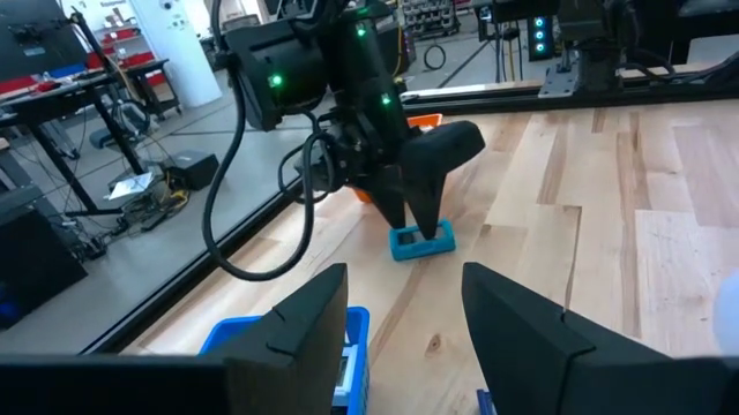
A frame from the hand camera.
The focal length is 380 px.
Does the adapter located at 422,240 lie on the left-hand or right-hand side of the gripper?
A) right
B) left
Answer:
A
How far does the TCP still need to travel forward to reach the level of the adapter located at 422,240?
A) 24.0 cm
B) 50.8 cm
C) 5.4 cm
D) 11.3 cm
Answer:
A
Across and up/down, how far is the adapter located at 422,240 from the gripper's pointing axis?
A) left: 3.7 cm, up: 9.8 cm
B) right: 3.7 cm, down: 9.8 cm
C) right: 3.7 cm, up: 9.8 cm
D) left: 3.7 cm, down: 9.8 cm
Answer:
B
